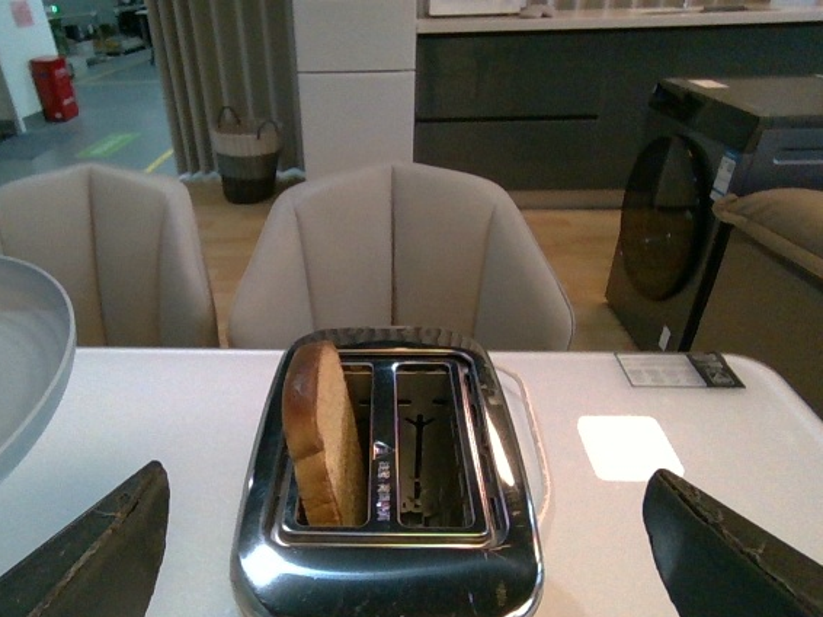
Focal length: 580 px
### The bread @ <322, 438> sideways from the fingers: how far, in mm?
I'd say 26 millimetres left.

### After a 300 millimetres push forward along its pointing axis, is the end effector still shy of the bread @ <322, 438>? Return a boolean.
false

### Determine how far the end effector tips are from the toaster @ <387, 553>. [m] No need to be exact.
Close to 0.18 metres.

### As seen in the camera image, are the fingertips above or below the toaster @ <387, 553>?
In the camera image, the fingertips are above the toaster @ <387, 553>.

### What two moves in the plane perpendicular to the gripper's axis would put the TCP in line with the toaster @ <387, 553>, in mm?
Go 6 millimetres right and 144 millimetres down.

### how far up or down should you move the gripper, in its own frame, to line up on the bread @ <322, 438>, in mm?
Go 113 millimetres down.

